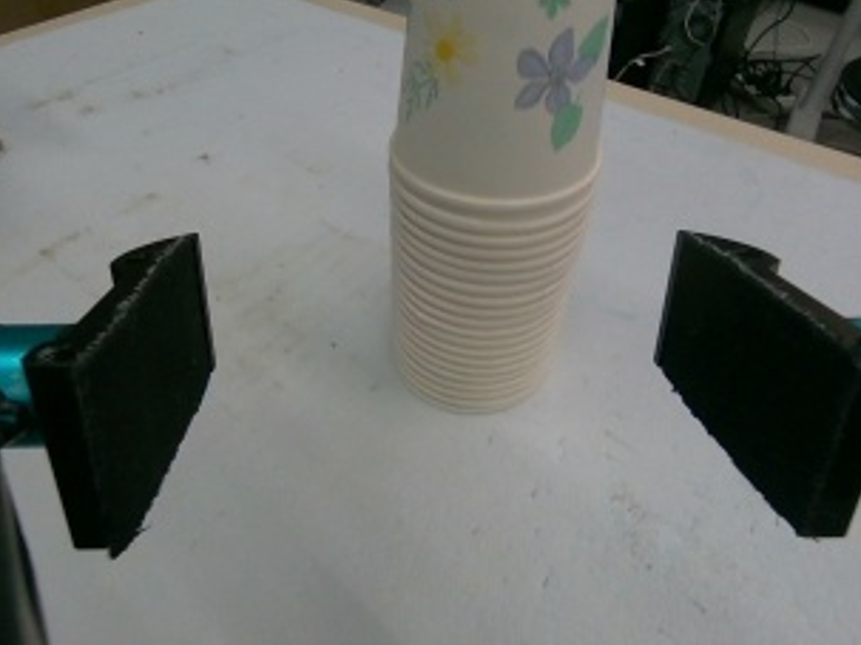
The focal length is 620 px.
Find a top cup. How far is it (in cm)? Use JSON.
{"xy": [510, 24], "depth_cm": 15.6}
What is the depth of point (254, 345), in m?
0.291
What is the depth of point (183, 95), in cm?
47.9
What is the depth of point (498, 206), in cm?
18.9
